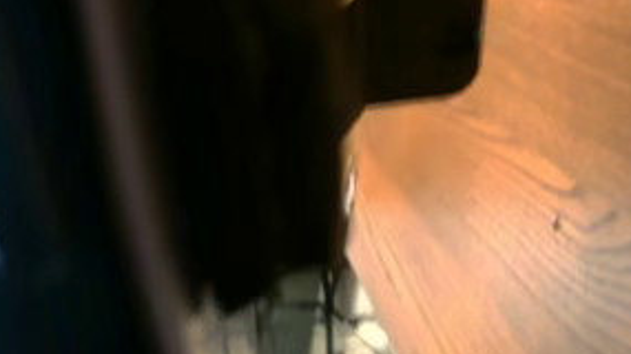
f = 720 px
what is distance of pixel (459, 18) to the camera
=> 0.110 meters
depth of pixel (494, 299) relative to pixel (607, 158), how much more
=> 0.111 meters
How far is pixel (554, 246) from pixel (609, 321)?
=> 0.069 meters
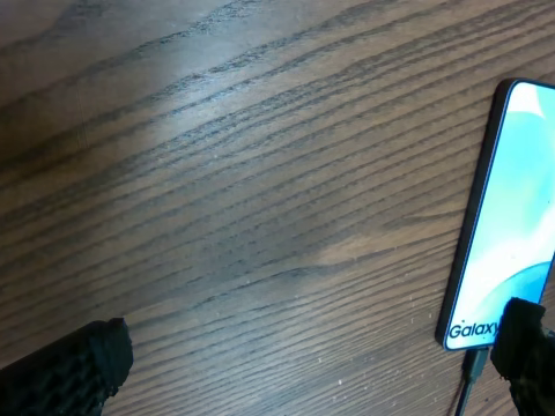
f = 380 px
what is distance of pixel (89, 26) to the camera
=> 0.126 meters
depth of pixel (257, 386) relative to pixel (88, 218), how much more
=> 0.046 meters
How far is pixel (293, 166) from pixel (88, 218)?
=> 0.082 meters
